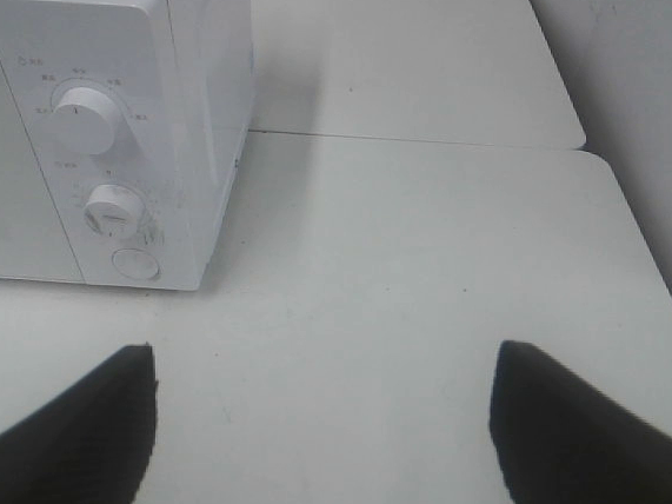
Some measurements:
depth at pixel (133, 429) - 10.5 cm
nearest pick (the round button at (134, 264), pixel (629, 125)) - the round button at (134, 264)
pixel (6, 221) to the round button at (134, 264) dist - 9.4 cm
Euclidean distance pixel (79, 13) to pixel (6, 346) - 27.1 cm
